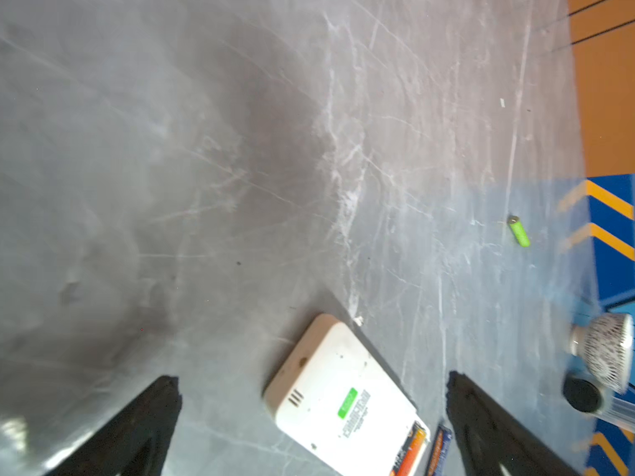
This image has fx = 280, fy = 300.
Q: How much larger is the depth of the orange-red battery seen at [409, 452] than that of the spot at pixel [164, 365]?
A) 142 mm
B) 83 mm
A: B
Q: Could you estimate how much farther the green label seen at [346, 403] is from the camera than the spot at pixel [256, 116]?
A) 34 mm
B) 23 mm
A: B
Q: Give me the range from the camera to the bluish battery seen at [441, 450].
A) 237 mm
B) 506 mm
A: A
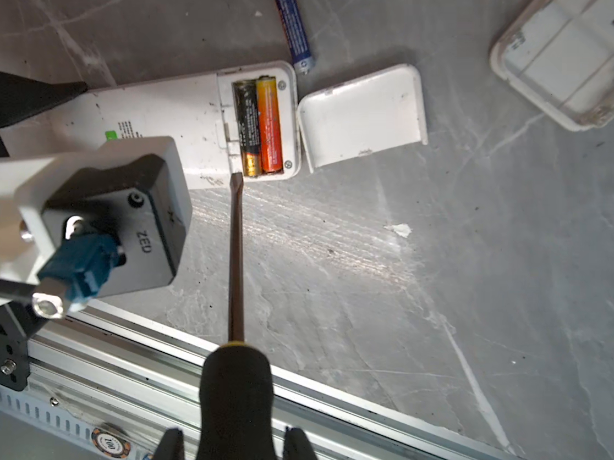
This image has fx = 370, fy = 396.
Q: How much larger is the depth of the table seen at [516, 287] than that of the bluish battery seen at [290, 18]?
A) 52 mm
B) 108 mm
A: A
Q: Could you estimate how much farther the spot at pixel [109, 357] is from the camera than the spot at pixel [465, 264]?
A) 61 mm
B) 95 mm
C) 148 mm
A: A
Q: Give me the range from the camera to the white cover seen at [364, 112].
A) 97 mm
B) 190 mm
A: B
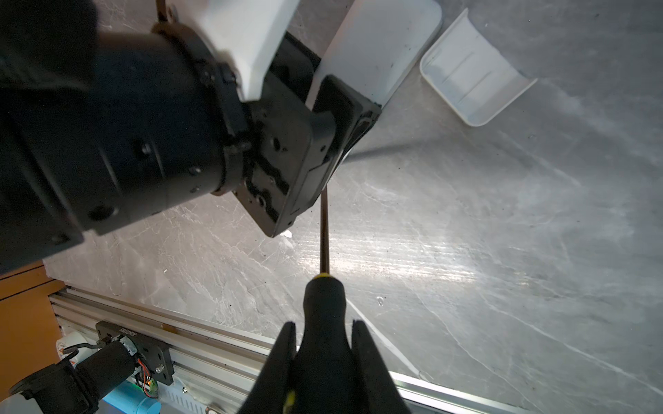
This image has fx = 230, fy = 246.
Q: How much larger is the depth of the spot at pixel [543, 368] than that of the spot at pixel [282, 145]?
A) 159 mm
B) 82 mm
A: B
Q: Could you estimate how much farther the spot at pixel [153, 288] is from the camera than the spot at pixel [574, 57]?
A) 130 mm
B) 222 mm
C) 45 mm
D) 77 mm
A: B
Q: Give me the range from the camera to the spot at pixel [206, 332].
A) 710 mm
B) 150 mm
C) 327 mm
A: C
